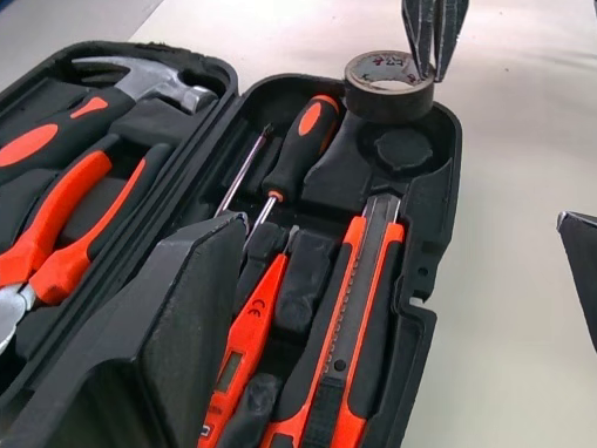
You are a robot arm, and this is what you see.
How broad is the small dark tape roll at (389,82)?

50 millimeters

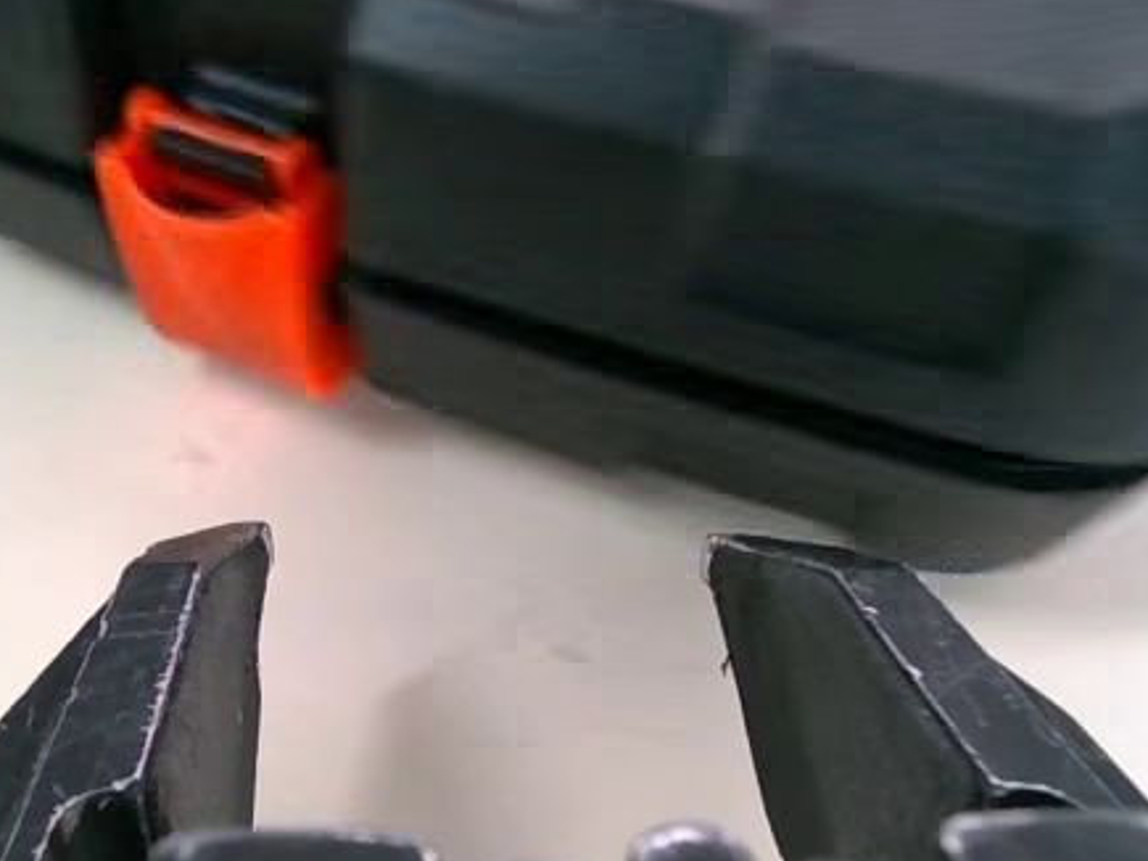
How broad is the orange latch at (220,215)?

31 millimeters

